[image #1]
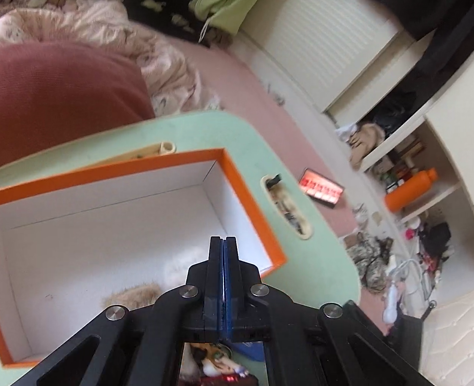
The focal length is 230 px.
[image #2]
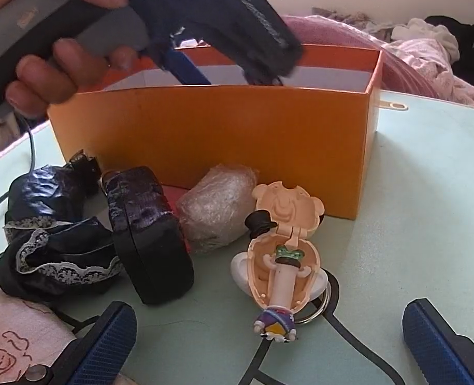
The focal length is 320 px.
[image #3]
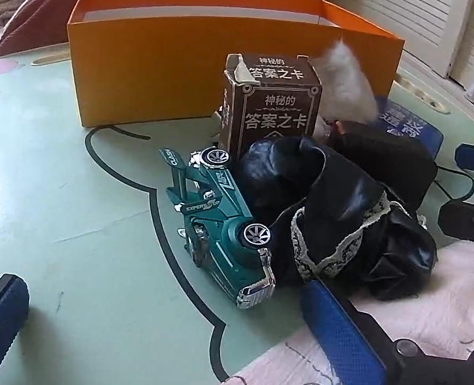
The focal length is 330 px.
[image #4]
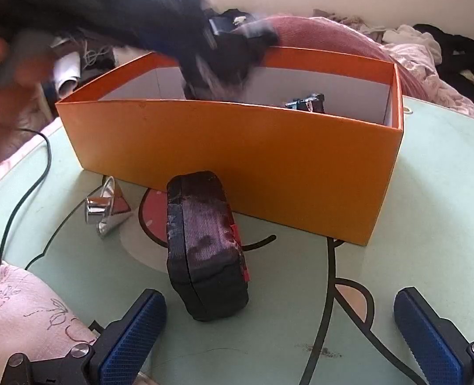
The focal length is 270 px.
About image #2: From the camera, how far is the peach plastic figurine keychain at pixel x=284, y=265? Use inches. 4 inches.
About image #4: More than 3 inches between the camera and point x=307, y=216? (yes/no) Yes.
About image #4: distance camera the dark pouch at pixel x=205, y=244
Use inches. 4 inches.
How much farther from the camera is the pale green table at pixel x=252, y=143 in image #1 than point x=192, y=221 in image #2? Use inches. 9 inches.
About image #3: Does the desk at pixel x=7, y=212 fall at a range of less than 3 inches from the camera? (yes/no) No.
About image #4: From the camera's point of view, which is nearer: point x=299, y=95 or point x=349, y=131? Point x=349, y=131.
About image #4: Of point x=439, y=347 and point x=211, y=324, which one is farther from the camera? Point x=211, y=324.
